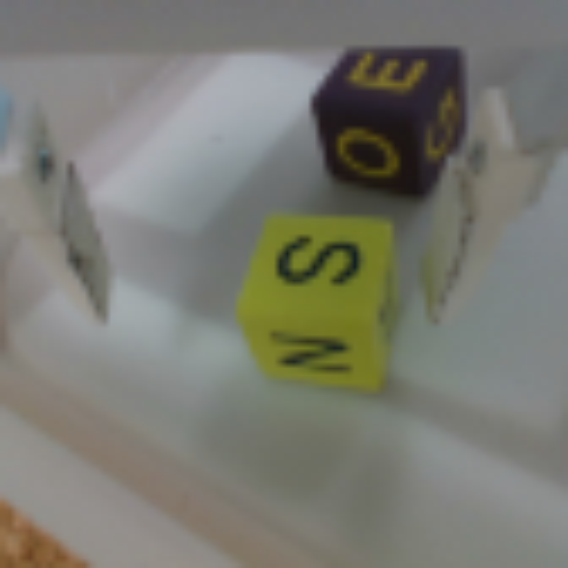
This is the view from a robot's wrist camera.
- What's the range from the camera to the point at (409, 409), in cm? Roughly is fine.
- 19 centimeters
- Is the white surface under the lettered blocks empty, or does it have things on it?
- It has things on it
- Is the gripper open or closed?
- The gripper is open.
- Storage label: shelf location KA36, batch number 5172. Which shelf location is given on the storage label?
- KA36
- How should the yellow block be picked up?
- Grip it firmly by two opposite sides
